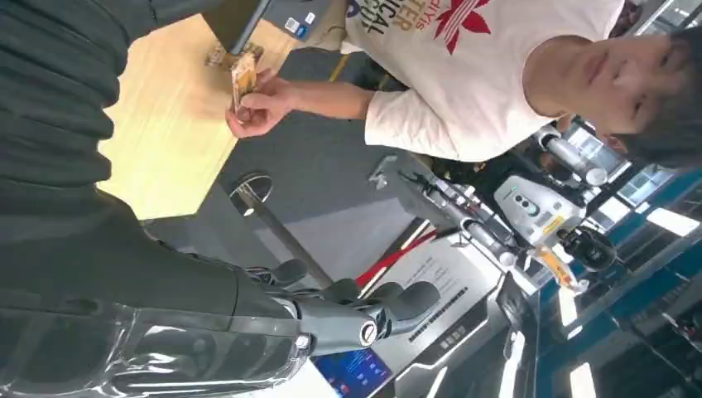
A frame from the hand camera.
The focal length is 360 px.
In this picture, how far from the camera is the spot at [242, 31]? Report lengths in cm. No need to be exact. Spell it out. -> twenty centimetres
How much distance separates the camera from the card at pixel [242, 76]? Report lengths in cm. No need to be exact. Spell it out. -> fifty-two centimetres
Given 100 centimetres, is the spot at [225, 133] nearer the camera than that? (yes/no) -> yes
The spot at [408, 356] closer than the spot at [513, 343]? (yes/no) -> no
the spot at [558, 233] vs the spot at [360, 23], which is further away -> the spot at [558, 233]
